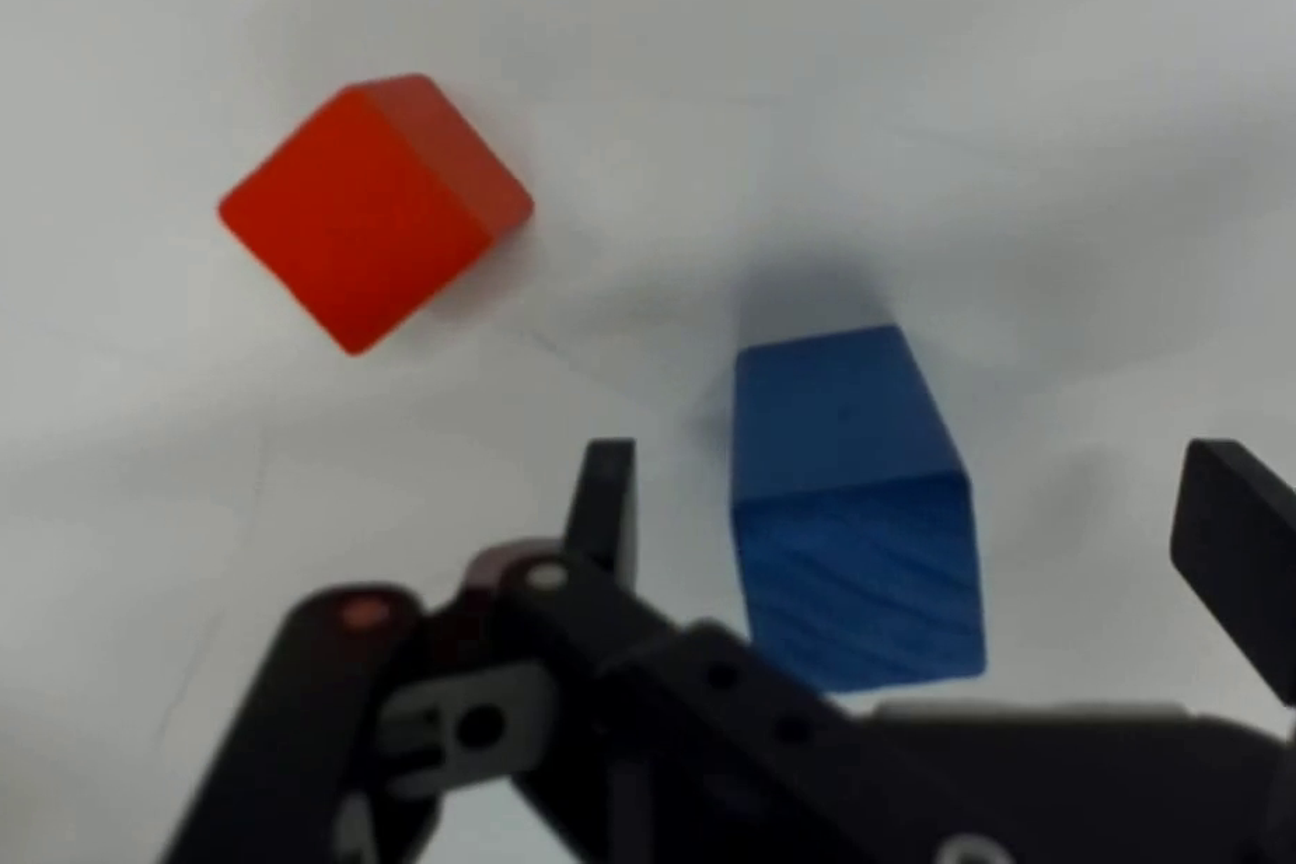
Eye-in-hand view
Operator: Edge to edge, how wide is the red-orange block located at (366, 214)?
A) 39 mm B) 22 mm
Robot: A) 39 mm
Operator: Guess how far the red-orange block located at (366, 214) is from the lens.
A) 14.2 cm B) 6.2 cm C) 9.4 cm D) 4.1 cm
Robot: A) 14.2 cm
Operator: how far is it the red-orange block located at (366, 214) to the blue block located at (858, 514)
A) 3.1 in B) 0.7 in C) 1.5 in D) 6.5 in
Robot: A) 3.1 in
